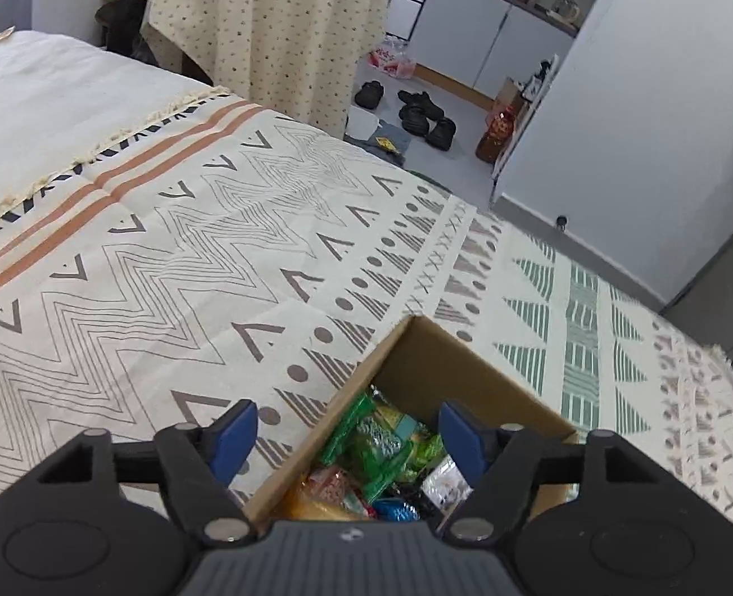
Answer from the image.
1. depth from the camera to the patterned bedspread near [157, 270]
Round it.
35 centimeters
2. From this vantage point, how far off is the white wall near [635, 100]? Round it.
111 centimeters
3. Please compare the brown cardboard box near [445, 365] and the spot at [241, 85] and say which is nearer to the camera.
the brown cardboard box near [445, 365]
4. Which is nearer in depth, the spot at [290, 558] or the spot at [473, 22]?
the spot at [290, 558]
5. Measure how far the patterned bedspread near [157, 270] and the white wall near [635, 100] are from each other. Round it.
151 centimeters
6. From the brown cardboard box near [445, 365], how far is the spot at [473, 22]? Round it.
252 centimeters
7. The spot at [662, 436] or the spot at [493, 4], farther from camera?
the spot at [493, 4]
